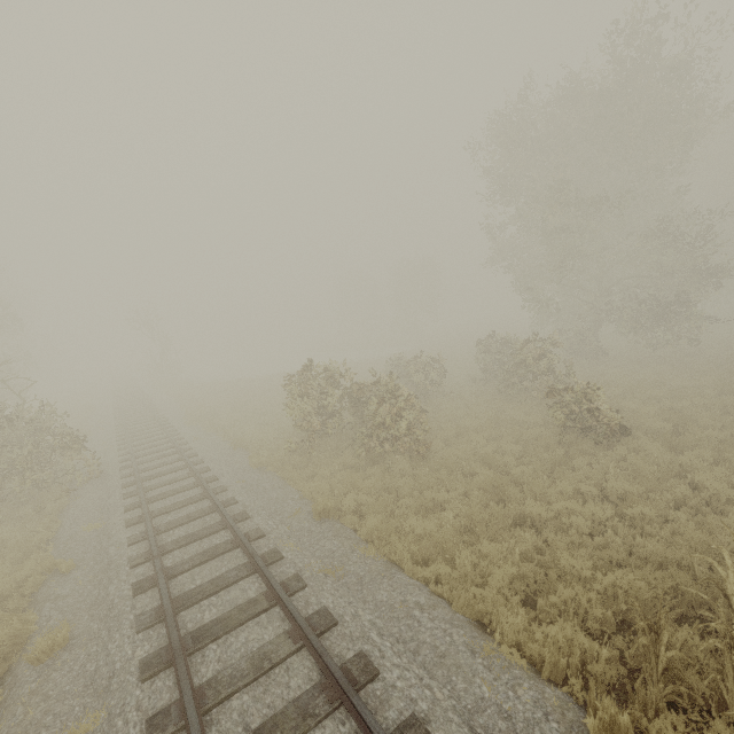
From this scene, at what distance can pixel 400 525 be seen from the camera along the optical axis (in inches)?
333

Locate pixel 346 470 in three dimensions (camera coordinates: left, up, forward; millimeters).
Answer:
(616, -3184, 11258)

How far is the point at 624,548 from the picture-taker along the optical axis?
22.8 ft

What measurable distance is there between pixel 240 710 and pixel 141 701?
1.39 metres

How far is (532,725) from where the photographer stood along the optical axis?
13.2ft

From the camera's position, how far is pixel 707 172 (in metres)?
32.9

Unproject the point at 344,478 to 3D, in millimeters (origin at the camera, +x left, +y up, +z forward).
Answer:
(657, -3285, 10781)

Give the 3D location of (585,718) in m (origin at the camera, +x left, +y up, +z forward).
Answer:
(-2.43, -3.91, 4.09)

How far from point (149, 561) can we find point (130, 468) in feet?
23.6

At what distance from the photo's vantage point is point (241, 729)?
422 centimetres

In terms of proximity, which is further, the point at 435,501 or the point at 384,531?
the point at 435,501

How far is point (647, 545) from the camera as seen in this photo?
22.2ft

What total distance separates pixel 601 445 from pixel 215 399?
72.7 feet

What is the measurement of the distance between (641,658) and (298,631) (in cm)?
452

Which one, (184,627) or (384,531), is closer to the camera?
(184,627)

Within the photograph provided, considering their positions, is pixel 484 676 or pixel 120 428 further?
pixel 120 428

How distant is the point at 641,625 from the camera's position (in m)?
4.20

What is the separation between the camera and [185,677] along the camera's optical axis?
4711mm

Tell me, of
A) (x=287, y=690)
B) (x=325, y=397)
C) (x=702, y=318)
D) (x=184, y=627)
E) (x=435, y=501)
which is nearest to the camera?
(x=287, y=690)

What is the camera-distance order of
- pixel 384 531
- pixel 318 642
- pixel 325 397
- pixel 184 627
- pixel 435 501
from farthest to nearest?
pixel 325 397, pixel 435 501, pixel 384 531, pixel 184 627, pixel 318 642
